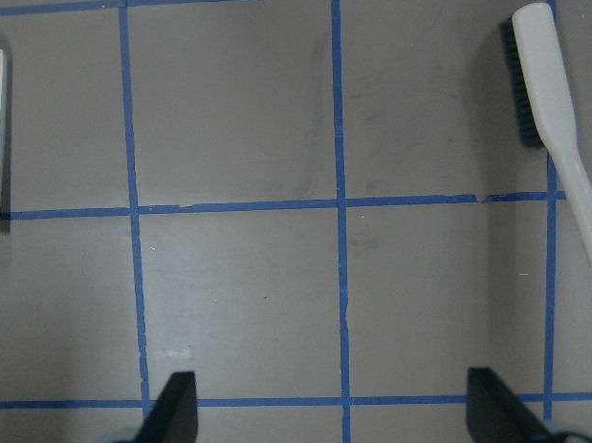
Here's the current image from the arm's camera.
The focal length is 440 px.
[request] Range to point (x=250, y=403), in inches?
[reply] 21.3in or so.
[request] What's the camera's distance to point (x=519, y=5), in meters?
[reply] About 0.481m from the camera.
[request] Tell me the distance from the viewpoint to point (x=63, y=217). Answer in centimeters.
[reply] The camera is 53.0cm from point (x=63, y=217).
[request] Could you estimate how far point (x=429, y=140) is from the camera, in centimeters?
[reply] Close to 50.0cm.
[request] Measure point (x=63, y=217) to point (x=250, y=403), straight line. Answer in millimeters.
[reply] Just about 318mm.
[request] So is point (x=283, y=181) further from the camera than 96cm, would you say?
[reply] No.
